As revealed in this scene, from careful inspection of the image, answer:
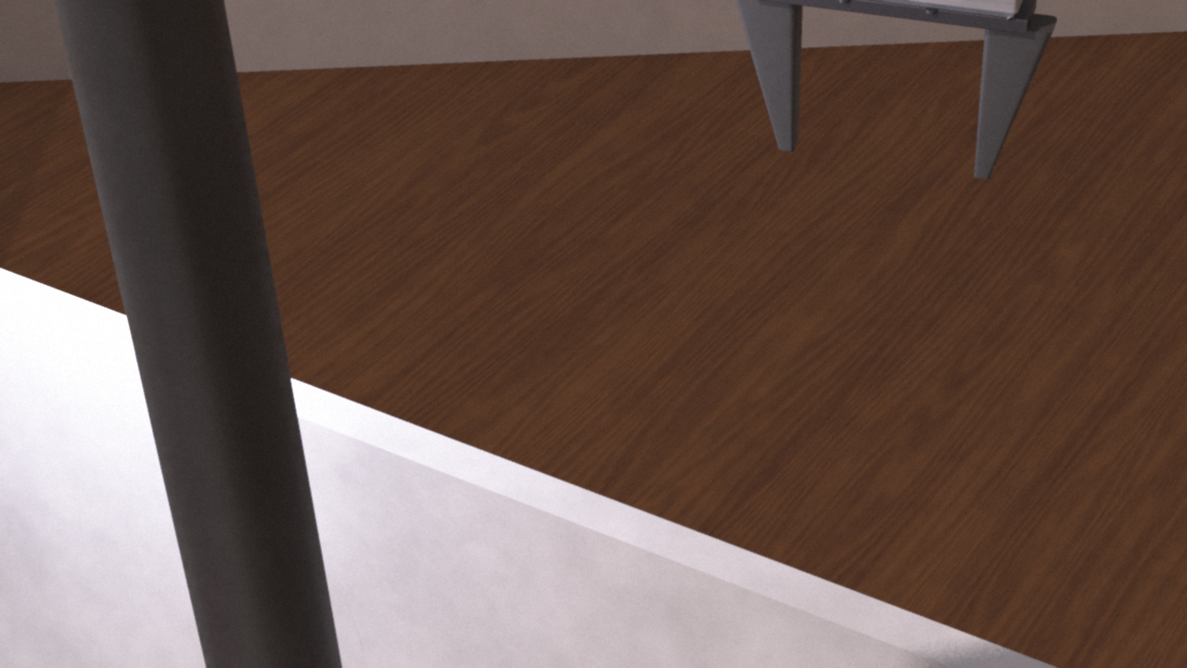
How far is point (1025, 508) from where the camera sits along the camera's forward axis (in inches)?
117.24

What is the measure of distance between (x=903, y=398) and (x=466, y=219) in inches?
26.35

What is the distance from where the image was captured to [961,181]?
11.845 ft

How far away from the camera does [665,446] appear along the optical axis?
3.055 meters

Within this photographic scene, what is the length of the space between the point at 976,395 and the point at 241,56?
125.1 centimetres

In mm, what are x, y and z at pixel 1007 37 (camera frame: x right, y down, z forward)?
(158, -113, 1002)

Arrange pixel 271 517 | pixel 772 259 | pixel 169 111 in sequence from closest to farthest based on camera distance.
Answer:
pixel 169 111 < pixel 271 517 < pixel 772 259

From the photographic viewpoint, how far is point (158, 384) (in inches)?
27.53

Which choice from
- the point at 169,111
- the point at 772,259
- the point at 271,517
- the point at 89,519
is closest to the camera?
the point at 169,111

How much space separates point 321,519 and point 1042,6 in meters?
3.082

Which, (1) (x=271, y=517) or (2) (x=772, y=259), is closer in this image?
(1) (x=271, y=517)

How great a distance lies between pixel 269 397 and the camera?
2.324 feet

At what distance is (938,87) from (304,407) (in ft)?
9.550

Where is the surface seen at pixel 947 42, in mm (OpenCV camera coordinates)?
(536, -442, 3970)

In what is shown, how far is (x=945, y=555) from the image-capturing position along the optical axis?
2.900 m

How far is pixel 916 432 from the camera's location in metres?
3.097

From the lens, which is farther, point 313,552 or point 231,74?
point 313,552

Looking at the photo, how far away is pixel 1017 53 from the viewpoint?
1.004 metres

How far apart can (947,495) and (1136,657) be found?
325 mm

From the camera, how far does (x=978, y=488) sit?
300.8 centimetres

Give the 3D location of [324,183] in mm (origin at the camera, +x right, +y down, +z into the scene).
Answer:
(-364, -204, 3544)

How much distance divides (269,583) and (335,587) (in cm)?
31.2

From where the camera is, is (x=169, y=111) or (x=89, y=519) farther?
(x=89, y=519)
